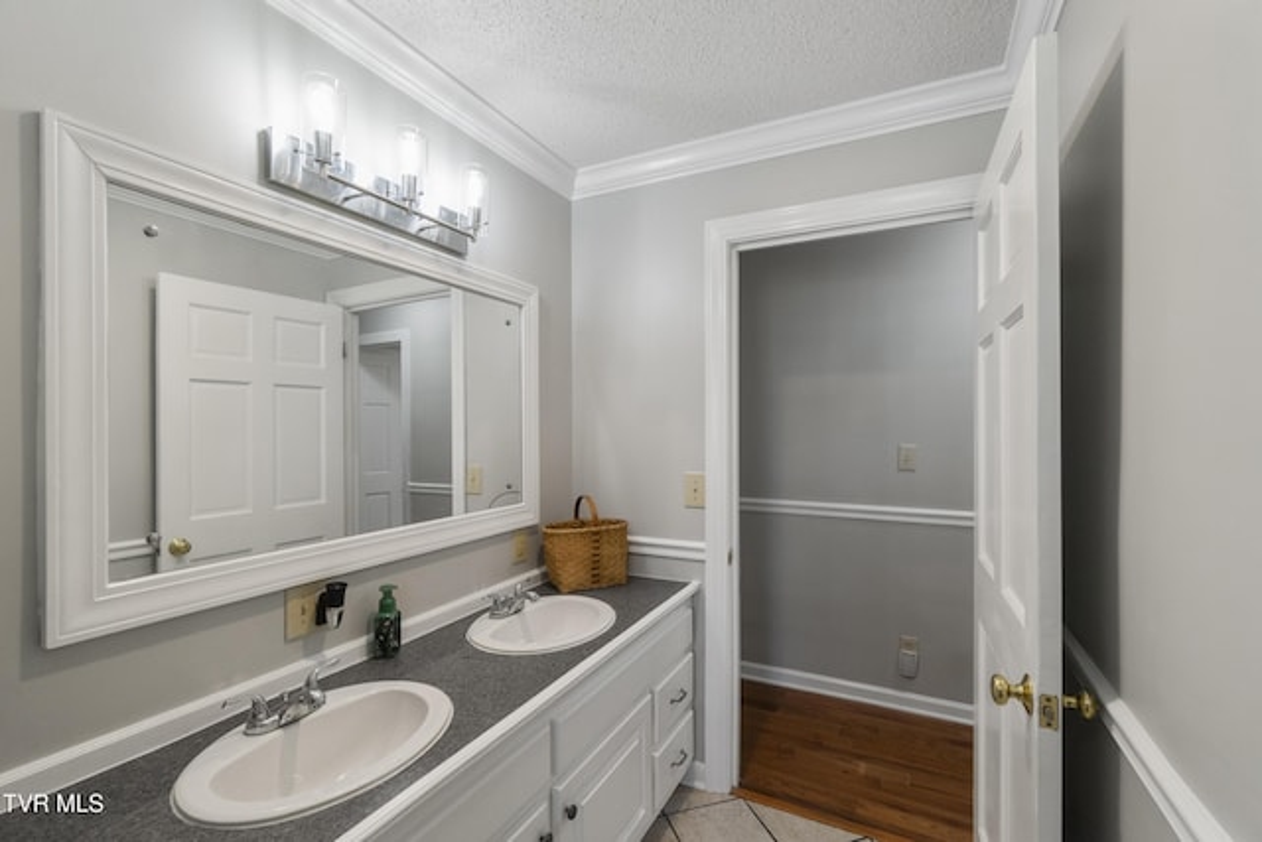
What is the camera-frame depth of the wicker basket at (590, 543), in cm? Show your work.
Opposite edges: (583, 494), (583, 591)
True span across the line of sight: about 34.6 cm
Span in the image = 591 - 494 = 97 px
Focal length: about 580 px
Depth = focal length * true span / span in the image = 580 * 34.6 / 97 = 206.9 cm
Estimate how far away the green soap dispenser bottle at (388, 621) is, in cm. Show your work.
Opposite edges: (388, 584), (386, 658)
True span across the line of sight: about 18.9 cm
Span in the image = sqrt((388 - 386)^2 + (658 - 584)^2) = 74 px
Depth = focal length * true span / span in the image = 580 * 18.9 / 74 = 148.1 cm
